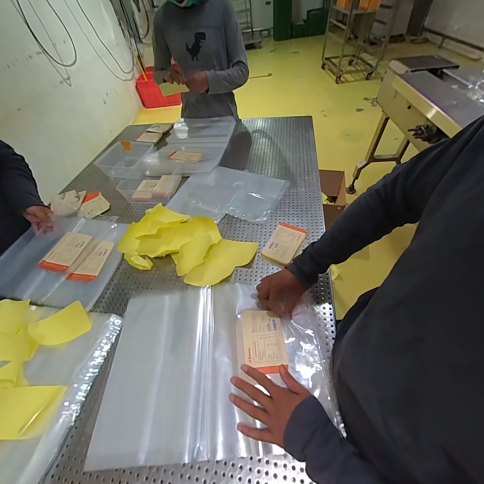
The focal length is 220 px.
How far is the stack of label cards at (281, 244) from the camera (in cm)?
63.1
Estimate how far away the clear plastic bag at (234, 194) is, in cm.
79.7
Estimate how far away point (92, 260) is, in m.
0.657
